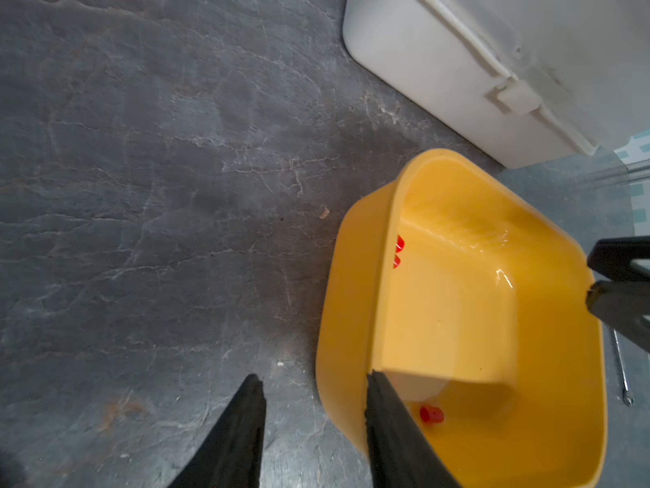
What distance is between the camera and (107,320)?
11.4cm

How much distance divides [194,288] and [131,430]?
6.1cm

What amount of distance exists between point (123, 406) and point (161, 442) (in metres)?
0.02

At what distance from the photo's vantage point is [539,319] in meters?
0.27

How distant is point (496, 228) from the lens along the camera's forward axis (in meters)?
0.23

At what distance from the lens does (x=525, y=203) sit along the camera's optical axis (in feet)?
0.64

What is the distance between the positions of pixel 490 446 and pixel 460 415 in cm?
2.4

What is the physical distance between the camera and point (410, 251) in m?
0.22

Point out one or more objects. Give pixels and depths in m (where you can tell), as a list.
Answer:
- white case (445,84): 0.212 m
- storage box (347,295)

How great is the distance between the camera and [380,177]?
211 mm

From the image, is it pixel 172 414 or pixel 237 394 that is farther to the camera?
pixel 172 414

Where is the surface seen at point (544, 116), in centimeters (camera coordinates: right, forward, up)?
(17.3, 22.3, 9.5)

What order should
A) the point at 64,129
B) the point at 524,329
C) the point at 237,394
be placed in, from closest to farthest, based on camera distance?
the point at 237,394 → the point at 64,129 → the point at 524,329

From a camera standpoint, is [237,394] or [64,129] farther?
[64,129]

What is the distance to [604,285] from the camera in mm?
133

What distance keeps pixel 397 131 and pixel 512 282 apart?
0.18 meters

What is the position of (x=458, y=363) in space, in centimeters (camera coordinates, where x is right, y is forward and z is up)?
(10.8, 23.2, -9.1)

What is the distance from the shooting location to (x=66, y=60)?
114mm
